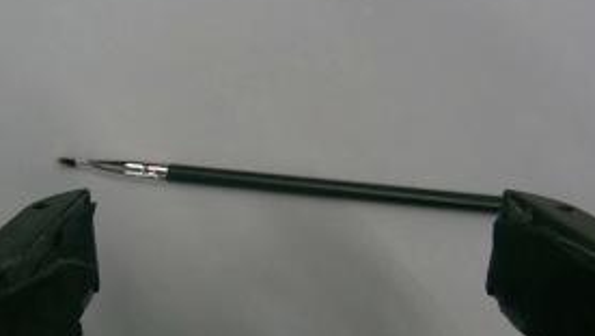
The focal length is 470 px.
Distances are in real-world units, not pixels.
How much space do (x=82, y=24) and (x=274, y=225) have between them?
95 mm

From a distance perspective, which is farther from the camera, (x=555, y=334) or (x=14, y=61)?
(x=14, y=61)

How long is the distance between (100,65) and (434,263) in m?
0.127

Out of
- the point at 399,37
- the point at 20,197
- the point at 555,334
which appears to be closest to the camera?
the point at 555,334

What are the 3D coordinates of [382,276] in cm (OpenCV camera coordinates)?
(2.6, 3.4, 14.8)

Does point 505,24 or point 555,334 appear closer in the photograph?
point 555,334

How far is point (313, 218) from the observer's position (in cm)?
15.0

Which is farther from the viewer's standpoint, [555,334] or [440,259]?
[440,259]

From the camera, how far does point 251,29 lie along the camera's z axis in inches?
6.32

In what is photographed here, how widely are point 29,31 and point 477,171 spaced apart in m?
0.157

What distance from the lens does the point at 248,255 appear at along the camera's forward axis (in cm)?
14.6

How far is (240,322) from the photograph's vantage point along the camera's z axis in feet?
0.468

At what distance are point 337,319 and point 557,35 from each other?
0.120 metres

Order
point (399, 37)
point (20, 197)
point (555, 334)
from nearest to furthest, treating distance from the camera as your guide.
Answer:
point (555, 334), point (20, 197), point (399, 37)

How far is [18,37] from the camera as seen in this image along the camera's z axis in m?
0.153

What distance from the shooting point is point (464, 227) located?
0.153 m

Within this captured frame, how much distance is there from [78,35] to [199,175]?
65 millimetres

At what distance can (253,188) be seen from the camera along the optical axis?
0.491ft

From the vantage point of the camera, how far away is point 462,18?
0.167 m

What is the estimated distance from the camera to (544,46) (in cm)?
16.7

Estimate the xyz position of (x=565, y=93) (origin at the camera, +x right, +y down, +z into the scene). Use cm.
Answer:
(8.7, -2.4, 16.4)

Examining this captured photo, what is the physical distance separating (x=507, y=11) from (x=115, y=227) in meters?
0.149

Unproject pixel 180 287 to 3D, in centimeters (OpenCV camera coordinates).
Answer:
(-3.7, 3.8, 14.3)
